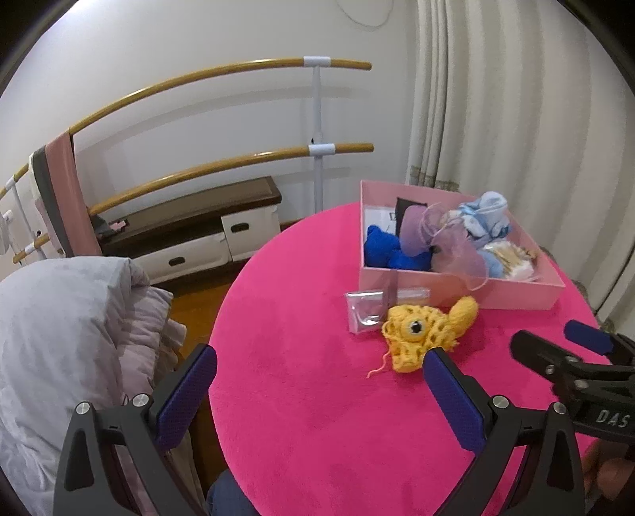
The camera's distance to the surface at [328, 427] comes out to 17 cm.
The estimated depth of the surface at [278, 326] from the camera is 26 cm.
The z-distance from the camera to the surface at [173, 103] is 97 cm.
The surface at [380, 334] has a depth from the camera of 24 cm.
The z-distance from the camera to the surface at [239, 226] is 117 cm.
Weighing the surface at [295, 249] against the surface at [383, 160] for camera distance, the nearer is the surface at [295, 249].
